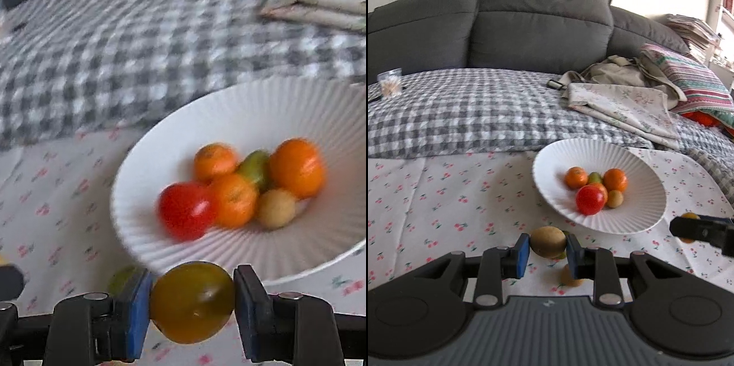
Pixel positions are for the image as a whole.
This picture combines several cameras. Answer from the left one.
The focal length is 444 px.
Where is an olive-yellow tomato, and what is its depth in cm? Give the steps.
Location: (193, 302)
Edges: (157, 327), (230, 276)
Size in pixels = sqrt((230 - 157)**2 + (327 - 276)**2) = 89 px
Real size ~ 2.8 cm
Distance from the camera = focal length * real size / size in pixels = 444 * 2.8 / 89 = 14.0 cm
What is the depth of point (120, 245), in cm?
33.2
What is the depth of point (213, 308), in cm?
12.7
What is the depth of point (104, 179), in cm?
40.6
